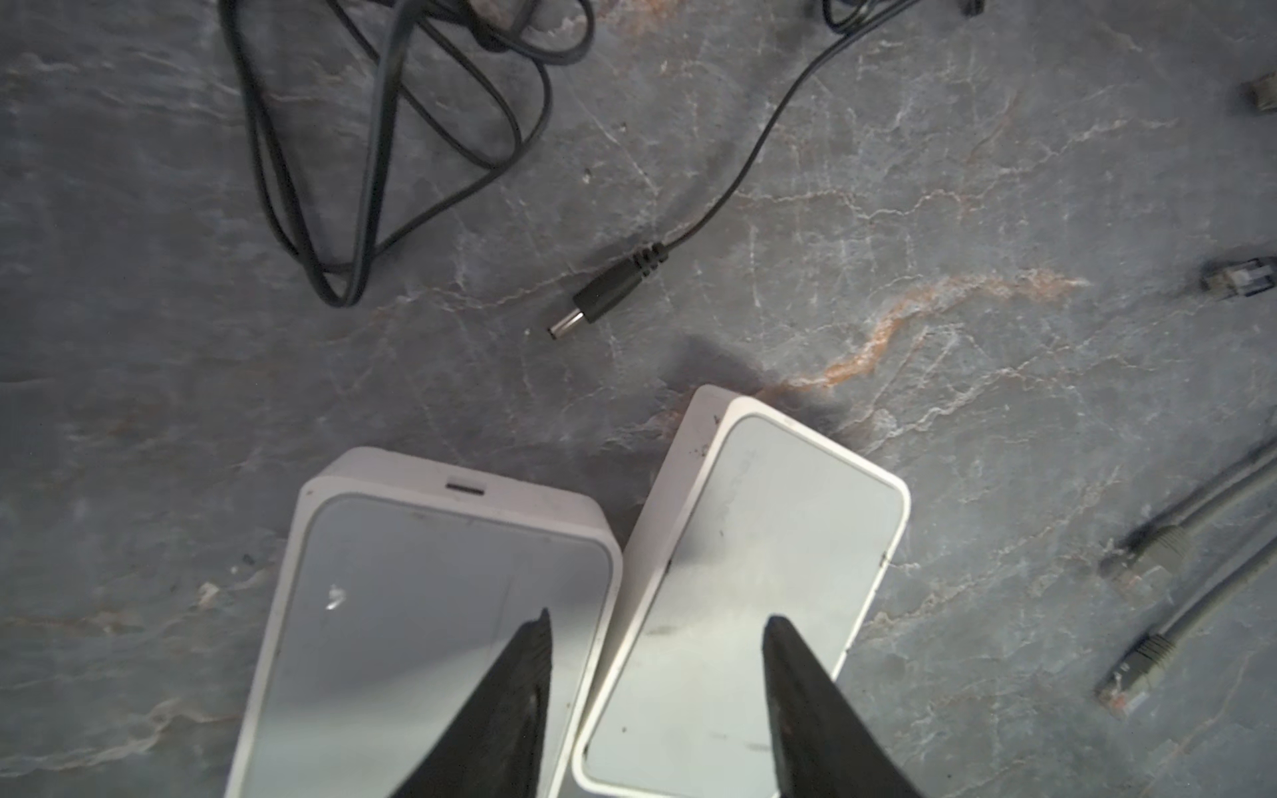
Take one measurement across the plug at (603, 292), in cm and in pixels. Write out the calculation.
Real span ≈ 3.6 cm
Edges: (551, 337), (661, 243)
Apparent span = √((661 - 551)² + (337 - 243)²) = 145 px
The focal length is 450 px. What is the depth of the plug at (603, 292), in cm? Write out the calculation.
Depth = focal length · real span / apparent span = 450 · 3.6 / 145 = 11.2 cm
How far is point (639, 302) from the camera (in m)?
0.124
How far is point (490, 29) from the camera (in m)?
0.104
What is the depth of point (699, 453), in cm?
11.6
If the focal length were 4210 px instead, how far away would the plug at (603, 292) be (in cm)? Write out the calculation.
Depth = focal length · real span / apparent span = 4210 · 3.6 / 145 = 104.5 cm
